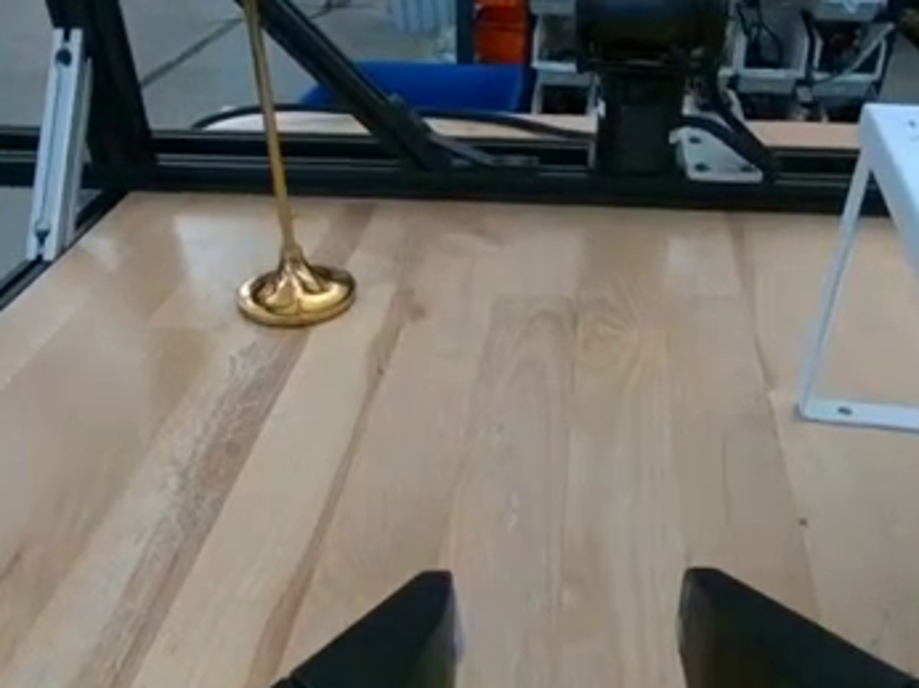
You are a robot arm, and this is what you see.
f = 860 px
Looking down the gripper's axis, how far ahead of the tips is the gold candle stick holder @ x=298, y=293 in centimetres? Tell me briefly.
It's 38.3 cm.

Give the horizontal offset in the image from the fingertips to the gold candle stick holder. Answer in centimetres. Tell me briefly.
About 11.3 cm to the left, I think.

